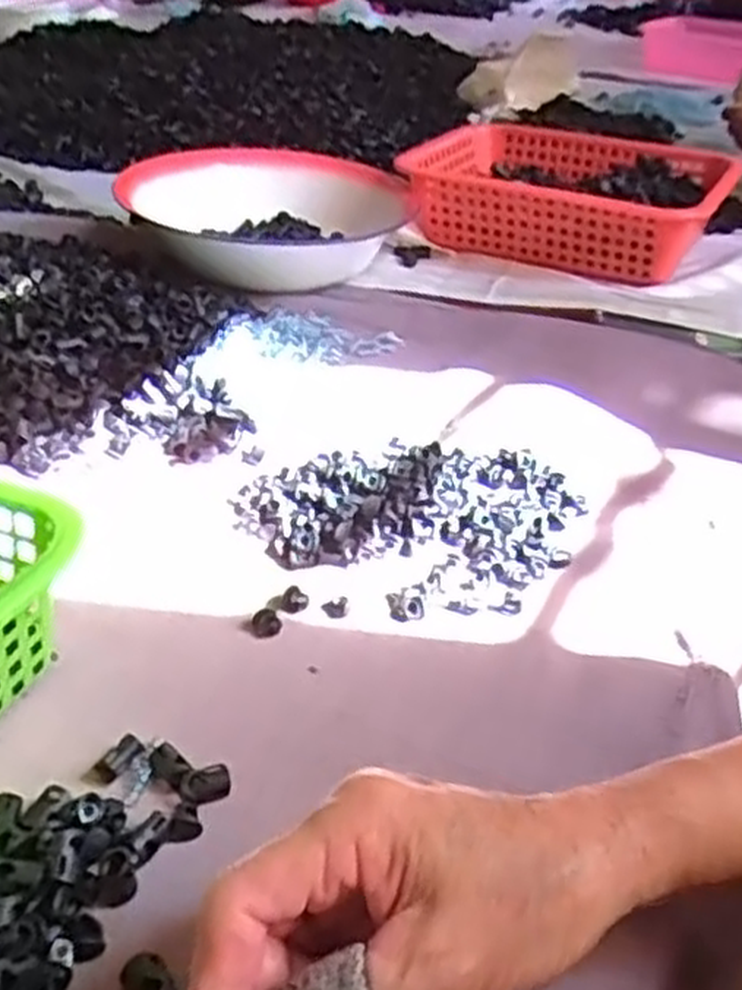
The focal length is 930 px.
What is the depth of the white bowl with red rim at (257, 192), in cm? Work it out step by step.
Edges: (121, 208), (410, 208)
True size ~ 26.7 cm
Apparent size = 410 - 121 = 289 px
Depth = focal length * true size / apparent size = 930 * 26.7 / 289 = 85.9 cm
